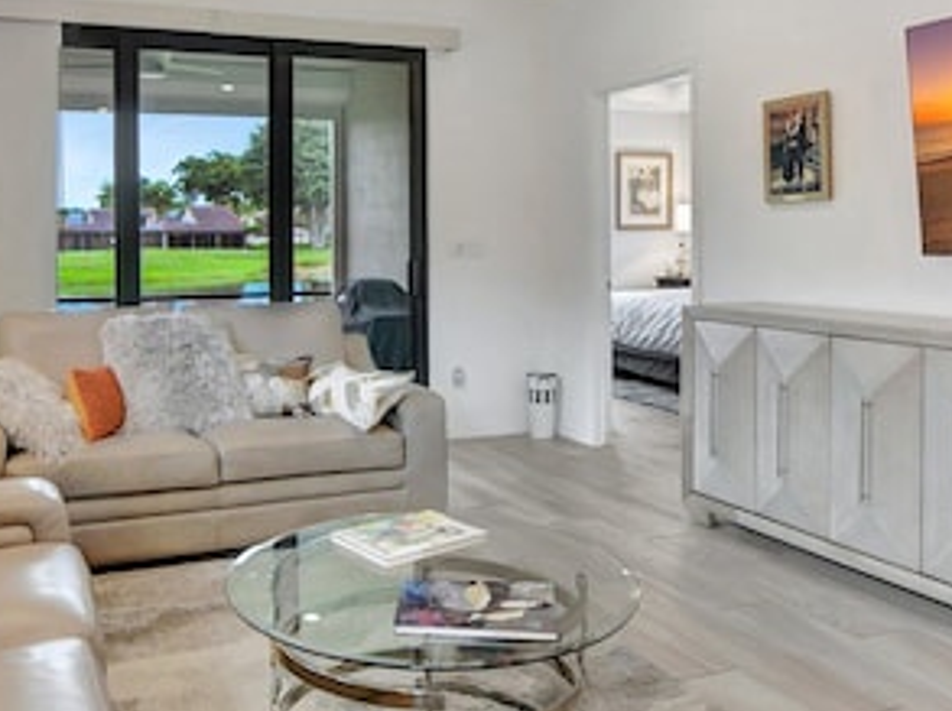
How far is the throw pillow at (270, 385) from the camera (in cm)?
402.3
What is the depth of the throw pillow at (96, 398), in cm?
369.9
